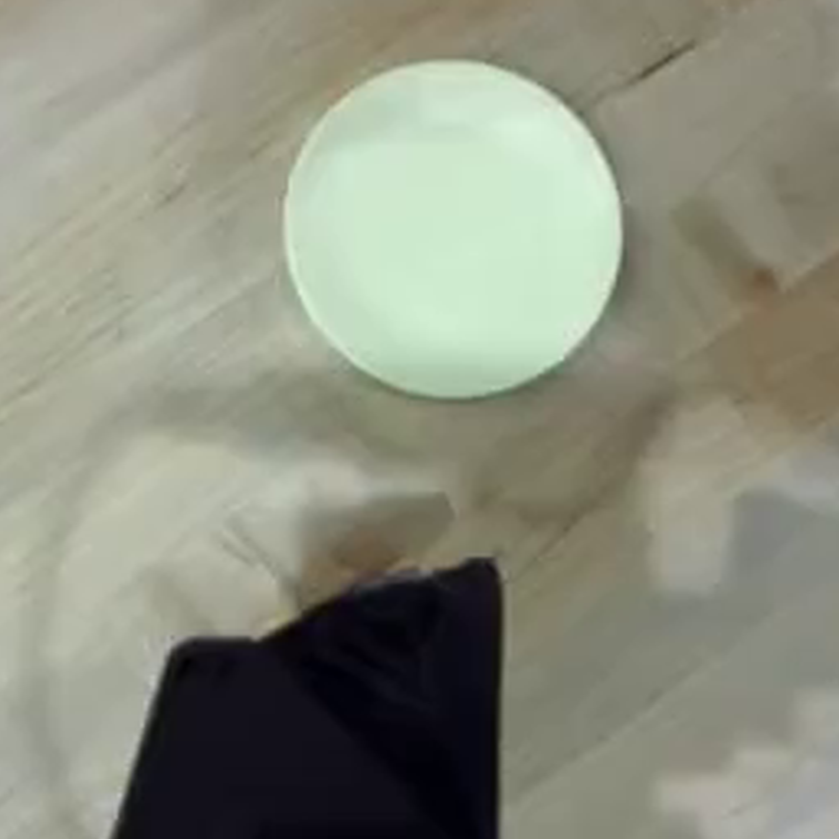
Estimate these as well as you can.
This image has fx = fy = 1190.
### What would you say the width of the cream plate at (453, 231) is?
11.6 cm

